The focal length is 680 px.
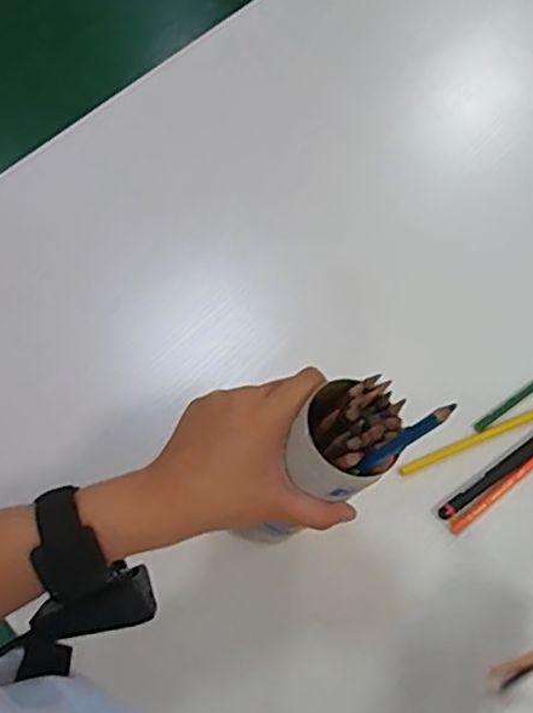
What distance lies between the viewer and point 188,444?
0.40m

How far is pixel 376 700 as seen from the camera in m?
0.49

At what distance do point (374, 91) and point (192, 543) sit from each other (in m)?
0.53

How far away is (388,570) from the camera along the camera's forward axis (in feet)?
1.69

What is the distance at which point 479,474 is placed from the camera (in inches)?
21.27

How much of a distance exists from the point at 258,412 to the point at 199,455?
43mm

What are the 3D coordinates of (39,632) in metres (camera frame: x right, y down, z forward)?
(-0.137, 0.167, 0.408)

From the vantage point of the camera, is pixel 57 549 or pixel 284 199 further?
pixel 284 199

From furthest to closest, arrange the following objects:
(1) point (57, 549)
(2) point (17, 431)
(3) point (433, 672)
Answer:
(2) point (17, 431) → (3) point (433, 672) → (1) point (57, 549)

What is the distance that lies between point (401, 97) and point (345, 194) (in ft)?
0.41

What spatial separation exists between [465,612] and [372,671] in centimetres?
8.2

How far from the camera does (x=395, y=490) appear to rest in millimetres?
535

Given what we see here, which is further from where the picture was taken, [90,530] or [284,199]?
[284,199]

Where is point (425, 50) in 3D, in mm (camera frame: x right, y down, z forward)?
(178, -343, 761)

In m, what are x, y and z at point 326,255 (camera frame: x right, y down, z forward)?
(0.066, -0.112, 0.751)

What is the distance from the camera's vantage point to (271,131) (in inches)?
28.83

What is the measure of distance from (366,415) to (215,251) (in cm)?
40.3

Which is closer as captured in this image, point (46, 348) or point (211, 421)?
point (211, 421)

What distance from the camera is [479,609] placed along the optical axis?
504 mm

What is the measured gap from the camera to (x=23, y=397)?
706mm

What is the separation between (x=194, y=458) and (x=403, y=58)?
0.57m

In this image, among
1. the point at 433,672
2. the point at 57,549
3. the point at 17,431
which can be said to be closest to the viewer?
the point at 57,549

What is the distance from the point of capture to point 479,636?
0.50m
